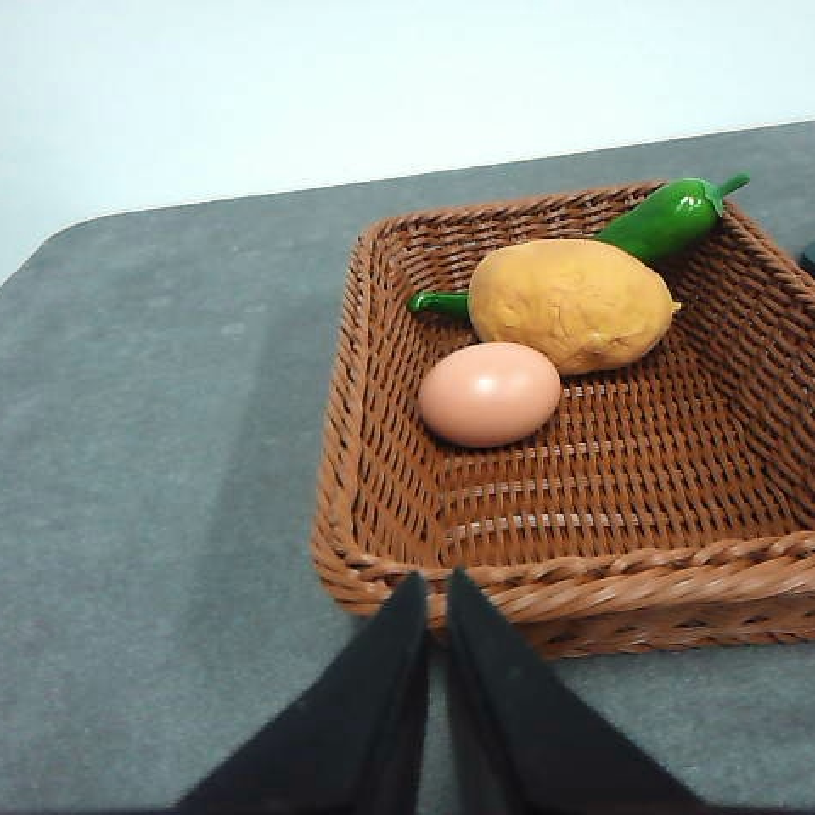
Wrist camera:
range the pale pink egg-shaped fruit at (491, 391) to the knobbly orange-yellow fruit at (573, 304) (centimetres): 5.9
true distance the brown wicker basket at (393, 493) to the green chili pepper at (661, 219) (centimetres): 20.8
